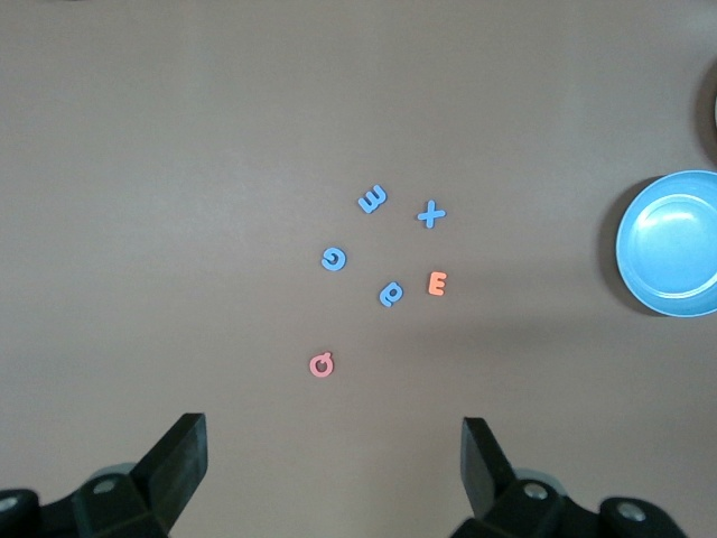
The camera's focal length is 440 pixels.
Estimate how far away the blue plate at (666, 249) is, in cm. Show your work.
Actual size ≈ 18.8 cm
Edges: (666, 176), (666, 314)
Size in pixels = 314 − 176 = 138 px
Distance from the camera = focal length × actual size ÷ size in pixels = 440 × 18.8 ÷ 138 = 59.9 cm
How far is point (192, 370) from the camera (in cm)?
63.3
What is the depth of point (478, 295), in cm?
61.8
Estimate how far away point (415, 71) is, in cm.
59.5
